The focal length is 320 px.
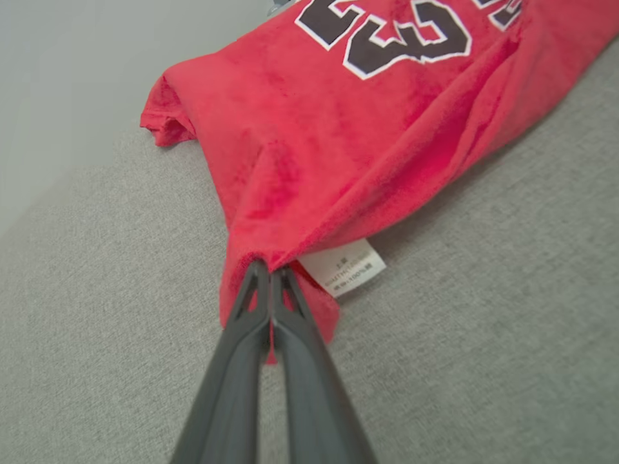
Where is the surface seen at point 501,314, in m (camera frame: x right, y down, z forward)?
(0.076, 0.033, 0.131)

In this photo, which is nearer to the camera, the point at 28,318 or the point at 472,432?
the point at 472,432

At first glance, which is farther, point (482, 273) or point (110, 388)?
point (110, 388)

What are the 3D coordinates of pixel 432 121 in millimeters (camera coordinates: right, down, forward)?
(52, -47, 143)

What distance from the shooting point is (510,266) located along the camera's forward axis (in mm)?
138

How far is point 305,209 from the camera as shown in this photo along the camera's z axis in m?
0.139

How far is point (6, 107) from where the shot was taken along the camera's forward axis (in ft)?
1.621

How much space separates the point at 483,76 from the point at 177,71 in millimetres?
206

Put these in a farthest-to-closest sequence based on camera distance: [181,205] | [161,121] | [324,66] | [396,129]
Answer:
[161,121]
[181,205]
[324,66]
[396,129]

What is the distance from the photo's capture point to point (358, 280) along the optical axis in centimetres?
13.9

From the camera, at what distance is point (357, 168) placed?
0.156 meters

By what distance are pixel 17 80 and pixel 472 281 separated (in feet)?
2.322

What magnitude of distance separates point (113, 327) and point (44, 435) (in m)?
0.076

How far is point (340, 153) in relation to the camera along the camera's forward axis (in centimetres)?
16.2

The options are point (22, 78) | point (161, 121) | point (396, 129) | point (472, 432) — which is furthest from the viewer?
point (22, 78)

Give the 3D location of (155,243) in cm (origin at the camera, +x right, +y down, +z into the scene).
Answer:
(-10.4, 0.8, 20.6)

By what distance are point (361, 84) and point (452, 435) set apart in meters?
0.170

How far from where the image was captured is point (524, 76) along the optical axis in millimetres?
149

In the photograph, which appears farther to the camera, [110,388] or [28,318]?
[28,318]

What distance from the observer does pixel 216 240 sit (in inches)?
7.44

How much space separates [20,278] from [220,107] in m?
0.247

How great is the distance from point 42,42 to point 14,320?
1.592 ft

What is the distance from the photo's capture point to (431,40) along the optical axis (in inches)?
7.19
